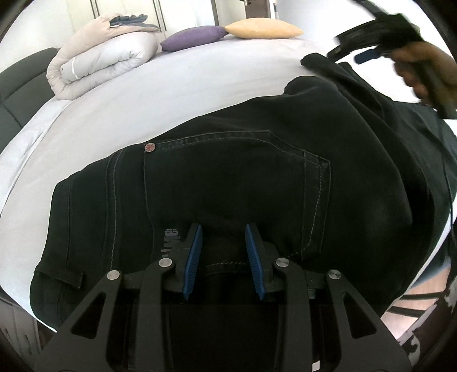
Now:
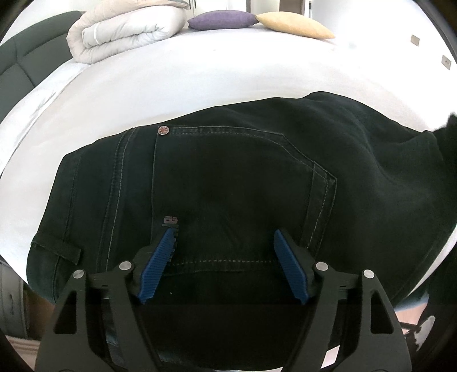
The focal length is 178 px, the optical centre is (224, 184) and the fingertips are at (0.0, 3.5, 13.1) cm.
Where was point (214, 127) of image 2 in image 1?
[199, 136]
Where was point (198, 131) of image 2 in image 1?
[183, 142]
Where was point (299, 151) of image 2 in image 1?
[288, 143]
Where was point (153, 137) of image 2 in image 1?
[140, 156]
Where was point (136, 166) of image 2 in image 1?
[128, 185]
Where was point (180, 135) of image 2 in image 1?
[167, 149]
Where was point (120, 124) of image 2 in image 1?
[107, 150]
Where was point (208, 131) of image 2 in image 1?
[193, 141]
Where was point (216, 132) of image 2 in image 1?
[202, 141]
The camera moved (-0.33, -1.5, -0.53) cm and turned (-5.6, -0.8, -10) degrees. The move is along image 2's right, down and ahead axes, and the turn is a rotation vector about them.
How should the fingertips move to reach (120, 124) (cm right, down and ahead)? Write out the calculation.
Match in image 1: (107, 150)
Lens distortion: significant, but it mostly cancels in the depth
Corrected for the turn = (107, 150) rotated by (5.6, 0.8, 10) degrees = (116, 112)
Shift in y = 112 - 124 = -12 px
Pixels from centre = 112 - 184 = -72 px
Depth = (focal length · move down - pixels from centre · move ahead) / shift = (178 · (-1.5) - (-72) · (-0.53)) / (-12) = (-267 - 38.16) / (-12) = -305.16 / (-12) = 25.4 cm
Right of the camera ≈ -17.8 cm
Down from the camera ≈ -10.2 cm
Offset = (right, down, depth) - fingertips = (-17.8, -10.2, 25.4) - (0.0, 3.5, 13.1) = (-17.8, -13.7, 12.3) cm
Between the fingers? no
